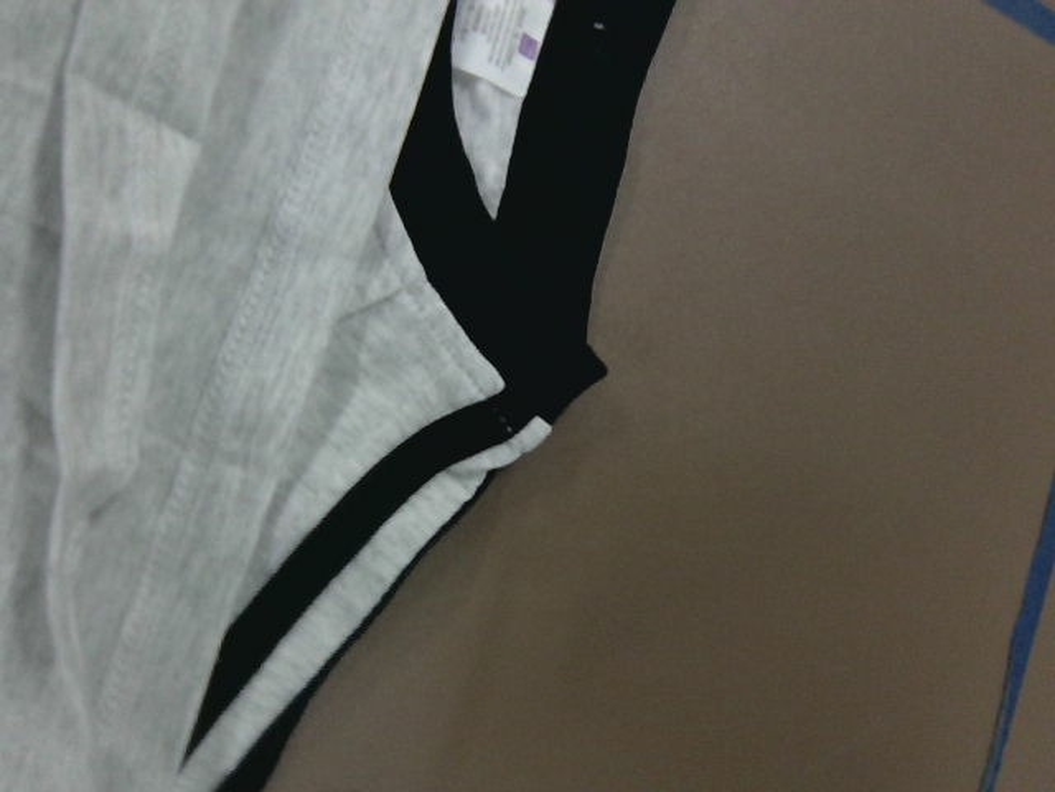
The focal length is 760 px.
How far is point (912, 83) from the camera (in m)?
0.23
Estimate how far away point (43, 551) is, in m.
0.16
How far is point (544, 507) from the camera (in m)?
0.20
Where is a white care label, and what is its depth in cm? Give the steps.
Location: (500, 33)
Endpoints: (454, 40), (539, 49)
Span in pixels = √((539 − 454)² + (49 − 40)²) = 85 px
True span ≈ 2.2 cm
Distance from the camera = focal length × true span ÷ span in pixels = 760 × 2.2 ÷ 85 = 19.7 cm
